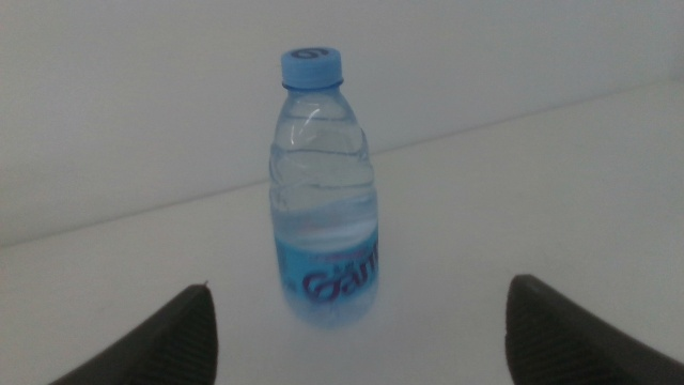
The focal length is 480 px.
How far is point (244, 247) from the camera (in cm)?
38.6
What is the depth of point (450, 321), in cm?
31.0
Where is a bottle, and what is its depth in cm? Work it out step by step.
Location: (322, 281)
Edges: (308, 48), (336, 327)
Span in pixels = √((336 − 308)² + (327 − 48)²) = 280 px
Actual span ≈ 17.4 cm
Distance = focal length × actual span ÷ span in pixels = 480 × 17.4 ÷ 280 = 29.8 cm
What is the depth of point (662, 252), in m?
0.357
